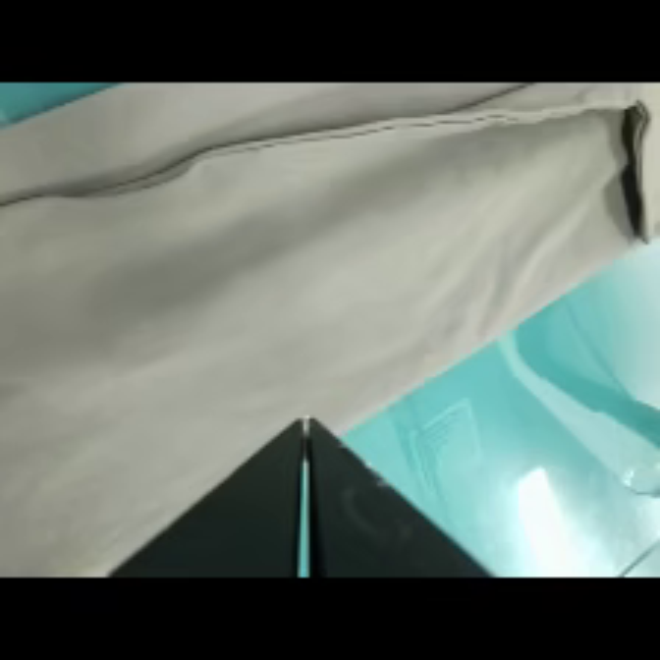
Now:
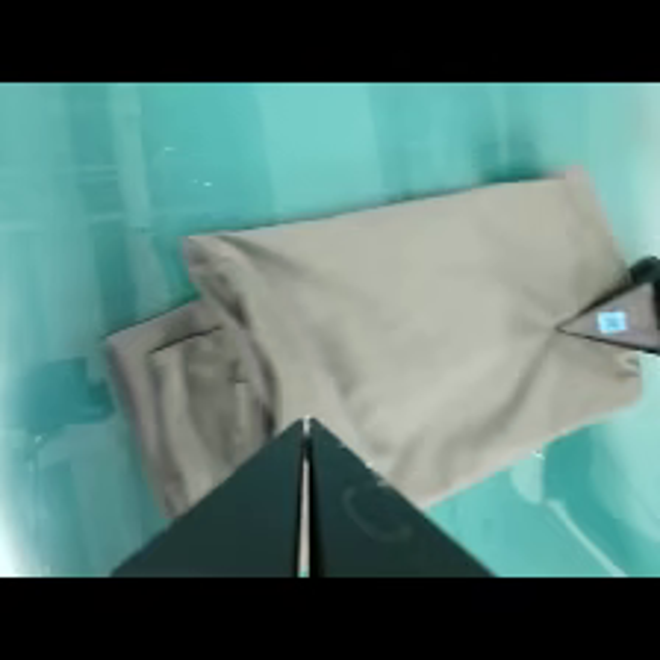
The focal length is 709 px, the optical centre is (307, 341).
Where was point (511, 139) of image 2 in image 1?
out of view
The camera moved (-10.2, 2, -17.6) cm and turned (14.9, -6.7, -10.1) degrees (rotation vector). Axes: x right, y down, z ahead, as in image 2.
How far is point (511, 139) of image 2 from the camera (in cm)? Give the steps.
Match in image 1: out of view, so can't triangulate
Depth ~ 51.3 cm
